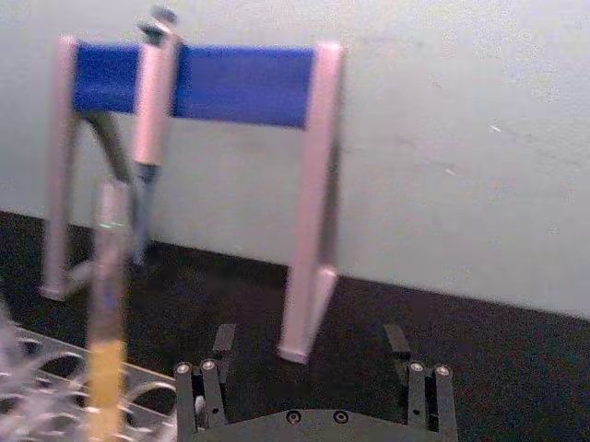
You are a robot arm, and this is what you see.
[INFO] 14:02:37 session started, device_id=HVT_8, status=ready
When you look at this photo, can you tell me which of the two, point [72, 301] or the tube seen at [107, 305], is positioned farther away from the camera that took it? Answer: Point [72, 301]
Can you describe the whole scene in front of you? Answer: A pipette hangs on a stand with pale legs and a blue crossbar, which sits on a black surface in front of a plain, pale wall. On the left, a clear tube with yellow in its lower part stands by a rack with round holes. My dark gripper fingers are visible at the bottom of the view.
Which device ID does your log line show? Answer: HVT_8
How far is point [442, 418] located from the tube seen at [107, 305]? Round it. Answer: 0.18 m
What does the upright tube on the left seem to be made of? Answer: Clear plastic or glass
